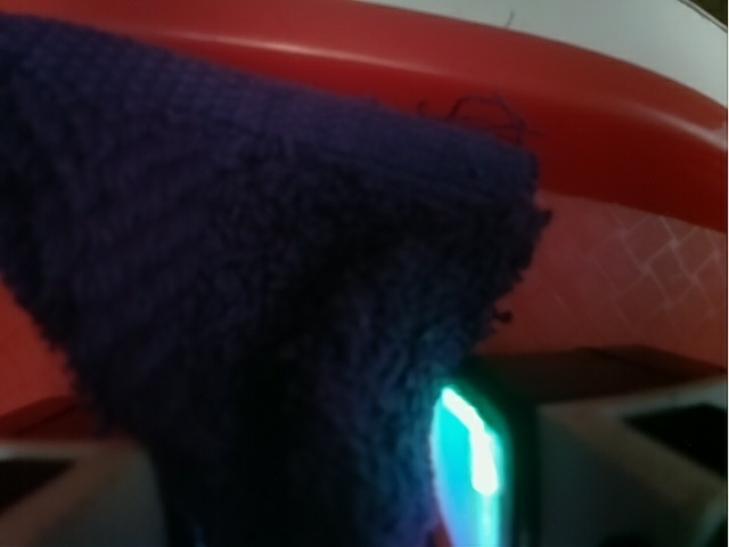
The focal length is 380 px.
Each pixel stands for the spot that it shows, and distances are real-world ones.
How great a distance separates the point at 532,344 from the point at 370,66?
52 mm

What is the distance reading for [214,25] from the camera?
5.4 cm

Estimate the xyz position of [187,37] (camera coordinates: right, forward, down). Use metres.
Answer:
(-0.024, 0.053, -0.036)

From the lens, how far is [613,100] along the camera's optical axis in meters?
0.06

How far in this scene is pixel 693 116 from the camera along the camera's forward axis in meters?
0.06

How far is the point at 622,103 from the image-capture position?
0.189 ft

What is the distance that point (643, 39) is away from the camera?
71mm

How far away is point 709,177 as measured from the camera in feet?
0.20

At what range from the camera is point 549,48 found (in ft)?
0.18

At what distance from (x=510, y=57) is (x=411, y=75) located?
1.6 centimetres

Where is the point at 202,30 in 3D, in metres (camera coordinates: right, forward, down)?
(-0.022, 0.054, -0.037)

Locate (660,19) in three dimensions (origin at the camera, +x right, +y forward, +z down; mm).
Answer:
(69, 72, -57)

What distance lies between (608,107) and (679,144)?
0.053 ft

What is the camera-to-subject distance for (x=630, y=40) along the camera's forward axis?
0.07 meters

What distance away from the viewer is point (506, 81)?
0.187 ft
